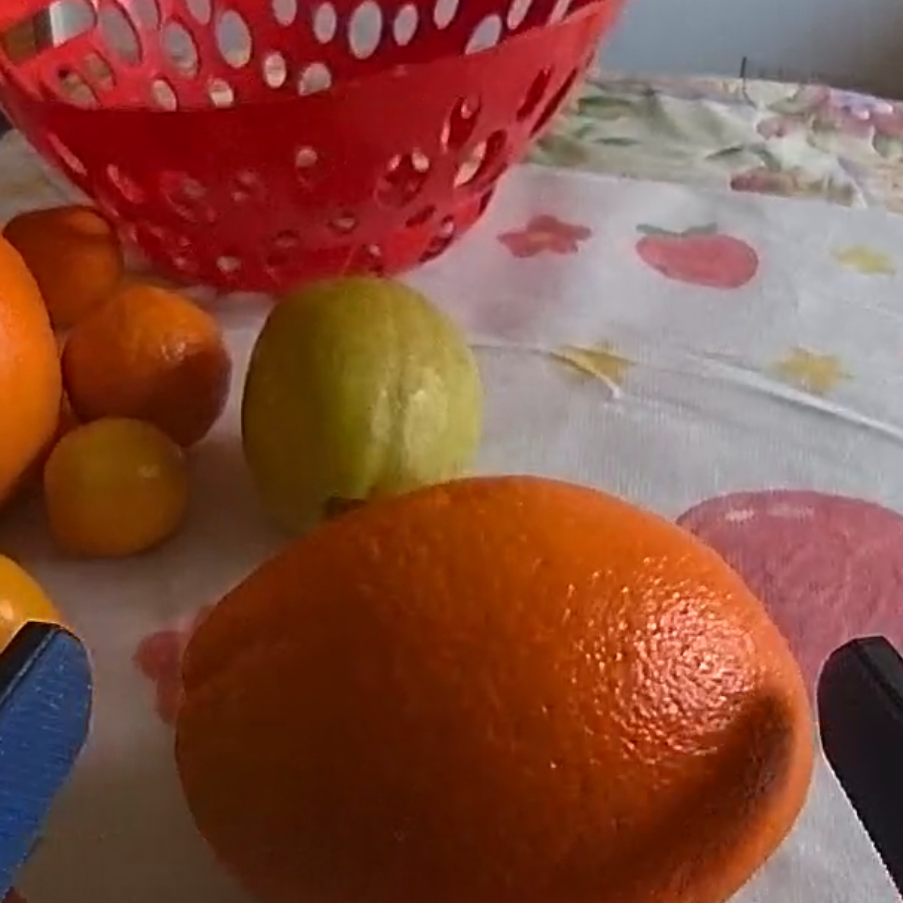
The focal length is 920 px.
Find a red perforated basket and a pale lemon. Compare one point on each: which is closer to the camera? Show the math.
Red perforated basket: at (302, 110), depth ≈ 23.0 cm
Pale lemon: at (362, 400), depth ≈ 18.8 cm
Depths: 18.8 < 23.0
Closer: pale lemon
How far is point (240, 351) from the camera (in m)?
0.285
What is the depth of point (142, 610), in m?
0.196
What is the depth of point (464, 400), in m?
0.204
